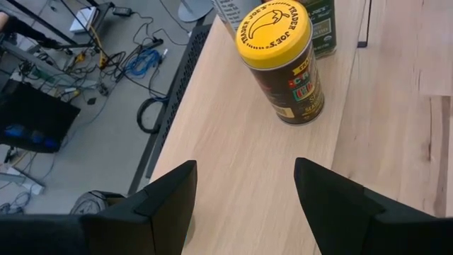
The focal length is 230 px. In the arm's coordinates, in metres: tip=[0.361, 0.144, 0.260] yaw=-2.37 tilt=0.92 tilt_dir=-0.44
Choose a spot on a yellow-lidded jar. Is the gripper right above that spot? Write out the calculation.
Yellow-lidded jar: at (282, 60)
Spot straight below the gripper: (294, 207)
Gap right in the picture ~ 0.022 m (as if seen from straight overhead; perspective puts the point's pixel left of the landing spot)
Gap up in the picture ~ 0.070 m
Picture right, in the arm's axes = (cos(yaw), sin(yaw)) = (cos(-2.37), sin(-2.37)) = (-0.717, -0.697)
Picture up, in the arm's axes = (-sin(yaw), cos(yaw)) = (0.697, -0.717)
Move = gap right * picture right + gap up * picture up = 0.022 * (-0.717, -0.697) + 0.070 * (0.697, -0.717) = (0.033, -0.066) m
New position = tip + move = (0.361, 0.144) + (0.033, -0.066) = (0.394, 0.078) m
Length of the move = sqrt(0.033**2 + (-0.066)**2) = 0.074 m
Lined up (within 0.02 m)? 0.074 >= 0.02, so no
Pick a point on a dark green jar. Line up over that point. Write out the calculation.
Dark green jar: at (322, 25)
Spot straight below the gripper: (294, 207)
Gap right in the picture ~ 0.055 m
Gap up in the picture ~ 0.141 m
Picture right, in the arm's axes = (cos(yaw), sin(yaw)) = (cos(-2.37), sin(-2.37)) = (-0.717, -0.697)
Picture up, in the arm's axes = (-sin(yaw), cos(yaw)) = (0.697, -0.717)
Move = gap right * picture right + gap up * picture up = 0.055 * (-0.717, -0.697) + 0.141 * (0.697, -0.717) = (0.059, -0.139) m
New position = tip + move = (0.361, 0.144) + (0.059, -0.139) = (0.420, 0.005) m
Length of the move = sqrt(0.059**2 + (-0.139)**2) = 0.151 m
Lined up before moving (within 0.02 m)? 0.151 >= 0.02, so no
